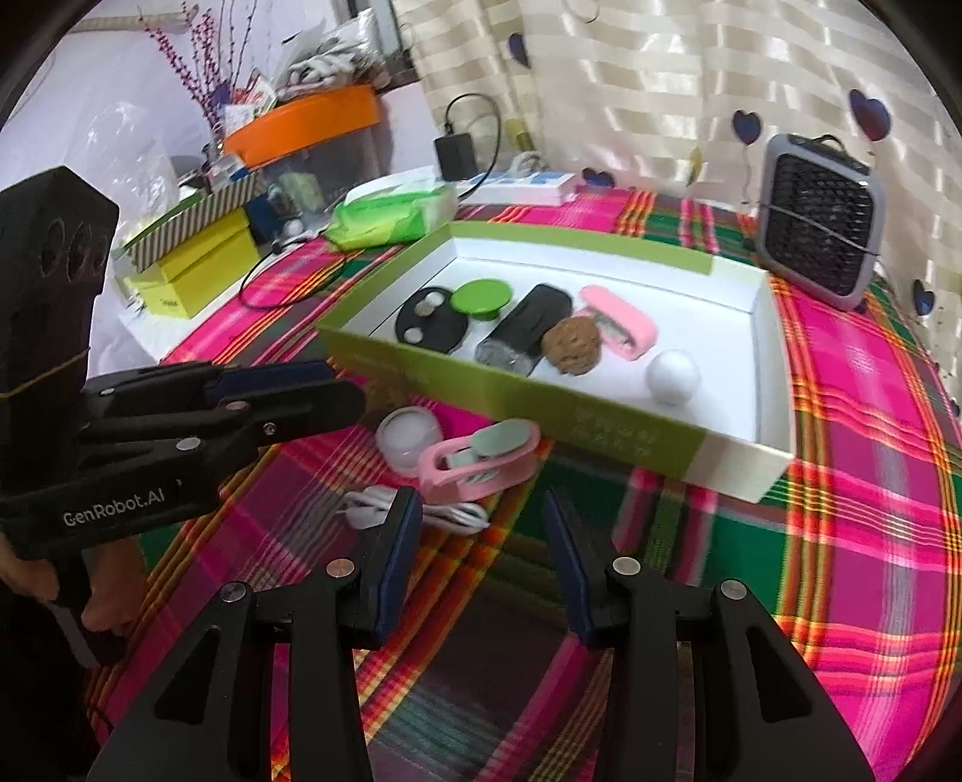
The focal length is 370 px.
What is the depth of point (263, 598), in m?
0.067
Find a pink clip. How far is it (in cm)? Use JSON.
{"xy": [629, 332], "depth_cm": 17.4}
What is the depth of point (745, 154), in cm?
27.3
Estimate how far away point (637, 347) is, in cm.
17.6
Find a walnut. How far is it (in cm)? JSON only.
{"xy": [572, 346], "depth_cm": 16.7}
